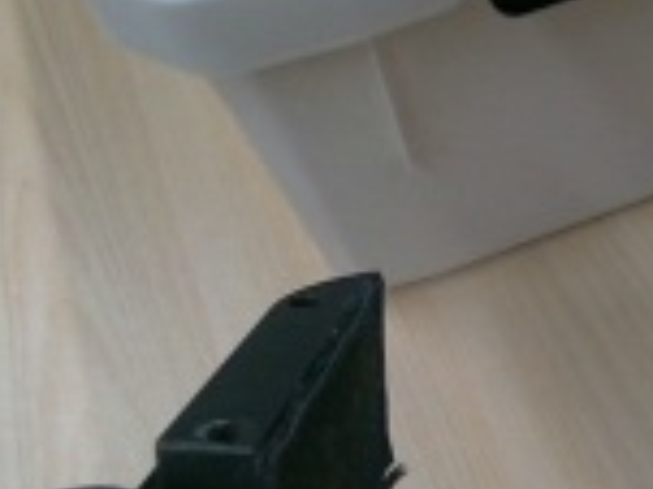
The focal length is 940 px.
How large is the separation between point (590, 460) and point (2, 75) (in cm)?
22.2

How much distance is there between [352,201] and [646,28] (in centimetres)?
7.4

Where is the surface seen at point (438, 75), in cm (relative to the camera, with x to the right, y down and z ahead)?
(2.2, -3.2, 18.1)

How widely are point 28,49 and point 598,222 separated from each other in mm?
193

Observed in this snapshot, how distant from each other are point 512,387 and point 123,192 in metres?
0.131

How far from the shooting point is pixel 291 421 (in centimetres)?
7.6

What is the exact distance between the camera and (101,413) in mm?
268

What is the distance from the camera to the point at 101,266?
11.39 inches

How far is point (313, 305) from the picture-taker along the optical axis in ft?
0.317

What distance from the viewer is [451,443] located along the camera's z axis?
0.240 meters

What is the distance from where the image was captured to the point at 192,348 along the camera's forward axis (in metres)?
0.270

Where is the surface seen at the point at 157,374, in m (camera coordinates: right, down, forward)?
(-0.043, 0.035, 0.269)

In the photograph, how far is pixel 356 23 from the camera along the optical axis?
14.9 centimetres

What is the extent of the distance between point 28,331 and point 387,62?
0.506ft

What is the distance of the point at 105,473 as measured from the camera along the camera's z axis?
0.260 meters

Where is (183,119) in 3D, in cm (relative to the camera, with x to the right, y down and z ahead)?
(-4.1, -3.8, 30.7)

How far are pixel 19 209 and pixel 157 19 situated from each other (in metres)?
0.171

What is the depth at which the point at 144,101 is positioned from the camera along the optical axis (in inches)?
12.34
